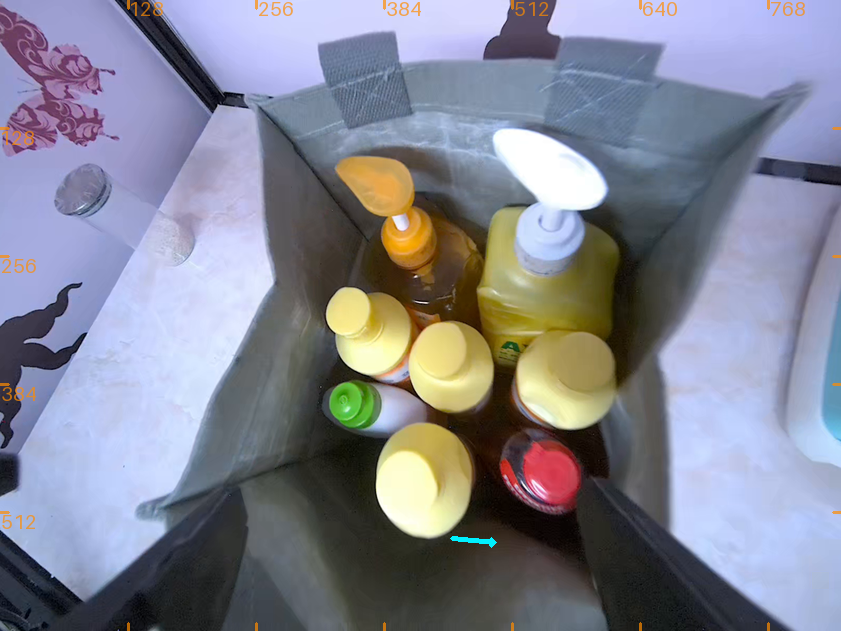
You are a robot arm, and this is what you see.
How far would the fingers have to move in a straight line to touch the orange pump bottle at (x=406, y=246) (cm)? 15.9
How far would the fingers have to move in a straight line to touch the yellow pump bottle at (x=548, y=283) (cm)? 14.7
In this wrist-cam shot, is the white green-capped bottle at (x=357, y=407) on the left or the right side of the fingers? left
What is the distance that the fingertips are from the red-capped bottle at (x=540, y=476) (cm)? 12.4
